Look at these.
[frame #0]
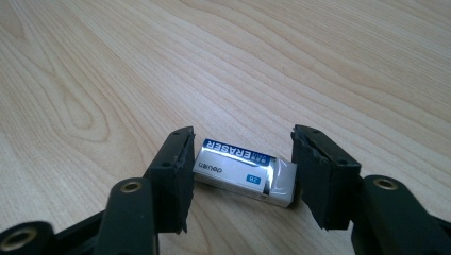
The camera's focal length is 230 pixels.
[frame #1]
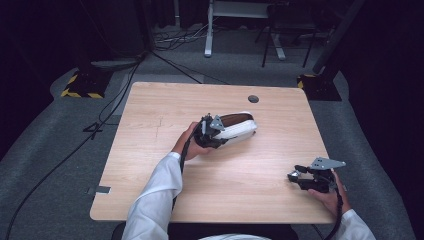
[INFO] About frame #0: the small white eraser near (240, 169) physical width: 1.6 cm
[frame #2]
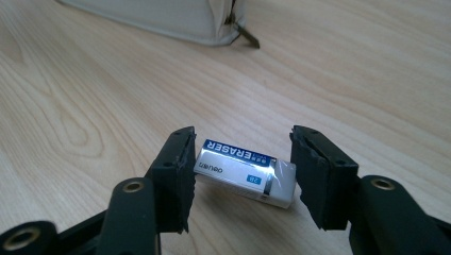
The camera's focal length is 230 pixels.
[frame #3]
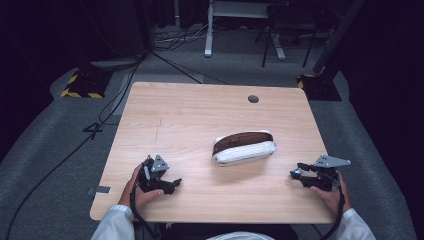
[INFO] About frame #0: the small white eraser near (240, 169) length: 3.7 cm
